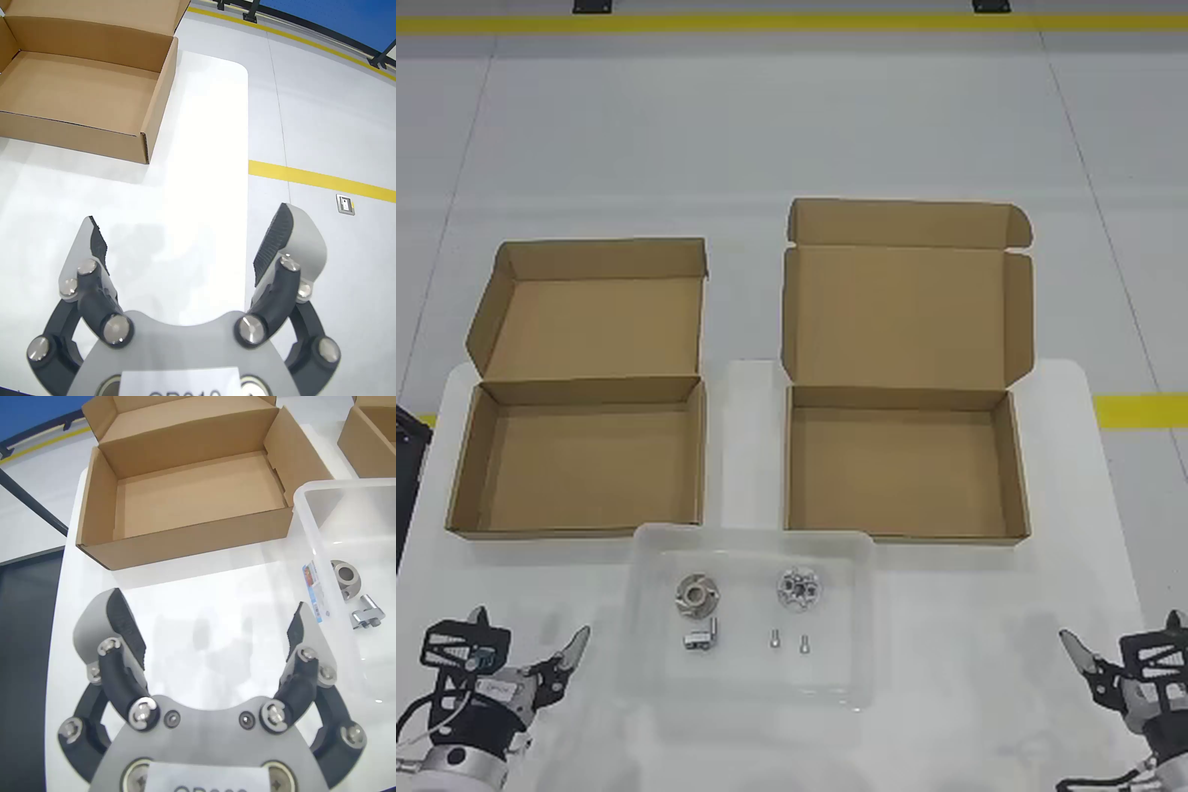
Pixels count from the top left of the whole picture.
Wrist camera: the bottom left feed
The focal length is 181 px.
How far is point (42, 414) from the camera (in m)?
1.231
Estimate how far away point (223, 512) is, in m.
0.285
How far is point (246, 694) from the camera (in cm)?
19.6
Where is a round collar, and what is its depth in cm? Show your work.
Location: (346, 578)
Edges: (342, 561), (355, 596)
Size in pixels = sqrt((355 - 342)**2 + (596 - 561)**2) = 37 px
True size ~ 4.7 cm
Depth = focal length * true size / size in pixels = 181 * 4.7 / 37 = 23.0 cm
